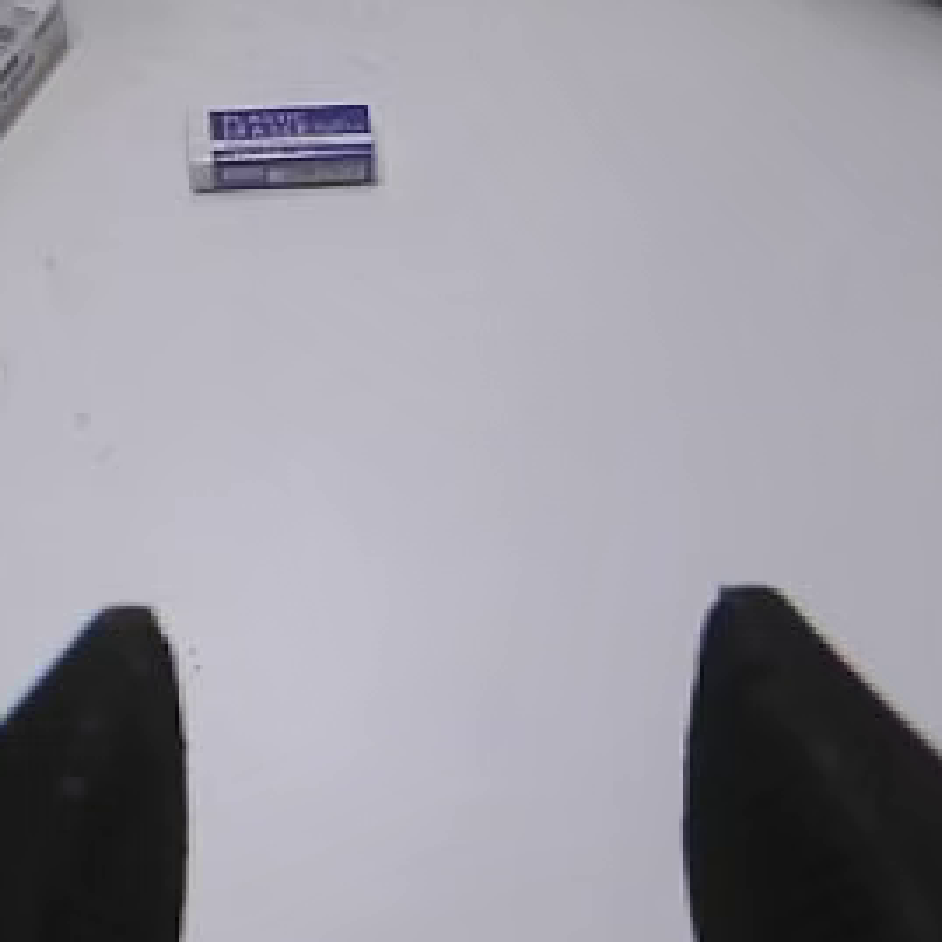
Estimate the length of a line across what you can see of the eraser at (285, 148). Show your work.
Physical size ≈ 4.7 cm
Edge pixels: (190, 148), (376, 148)
Size in pixels = 376 − 190 = 186 px
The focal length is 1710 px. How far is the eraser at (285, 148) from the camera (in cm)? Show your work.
Depth = focal length × physical size / size in pixels = 1710 × 4.7 / 186 = 43.2 cm
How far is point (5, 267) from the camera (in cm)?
42.1
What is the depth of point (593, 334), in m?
0.420
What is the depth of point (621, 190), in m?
0.450
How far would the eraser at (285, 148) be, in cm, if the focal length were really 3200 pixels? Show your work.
Depth = focal length × physical size / size in pixels = 3200 × 4.7 / 186 = 80.9 cm
